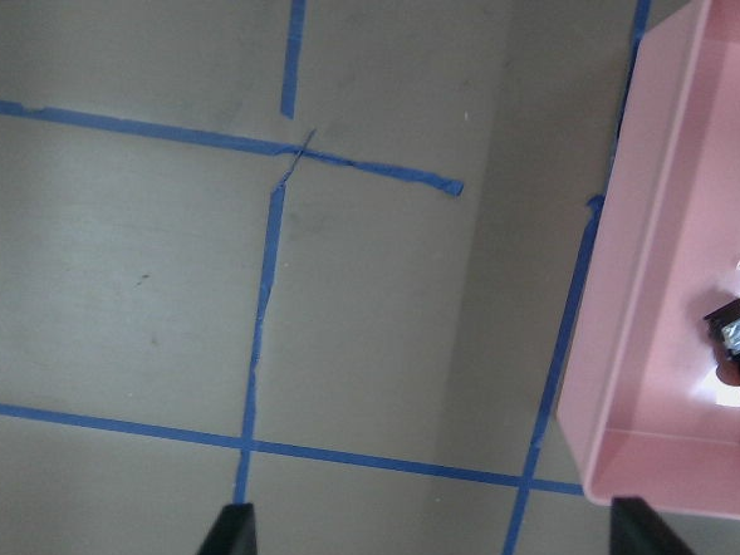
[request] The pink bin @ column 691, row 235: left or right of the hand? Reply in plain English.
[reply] Right.
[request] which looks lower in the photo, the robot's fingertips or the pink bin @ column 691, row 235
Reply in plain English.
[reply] The robot's fingertips are lower in the photo.
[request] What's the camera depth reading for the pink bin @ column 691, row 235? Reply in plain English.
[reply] Close to 43.9 cm.
